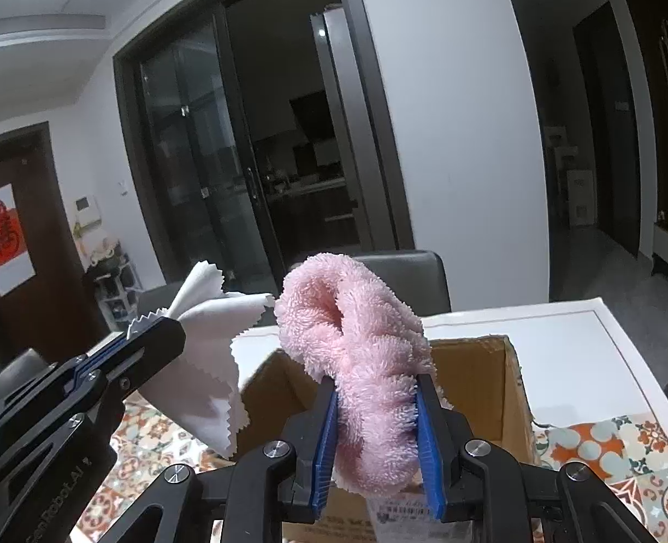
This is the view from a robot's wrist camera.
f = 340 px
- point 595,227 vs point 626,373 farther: Point 595,227.
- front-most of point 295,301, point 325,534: Point 295,301.
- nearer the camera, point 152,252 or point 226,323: Point 226,323.
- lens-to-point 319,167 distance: 144.2 inches.
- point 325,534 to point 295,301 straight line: 9.0 inches.
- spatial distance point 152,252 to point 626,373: 89.0 inches.
